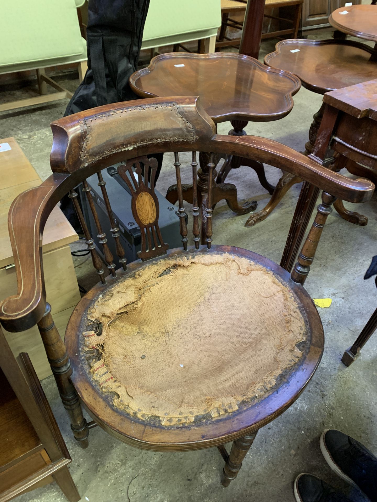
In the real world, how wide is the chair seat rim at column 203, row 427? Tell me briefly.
479 mm
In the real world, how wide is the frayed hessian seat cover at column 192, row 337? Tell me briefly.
It measures about 494 mm.
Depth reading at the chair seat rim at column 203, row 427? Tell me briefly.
962 mm or so.
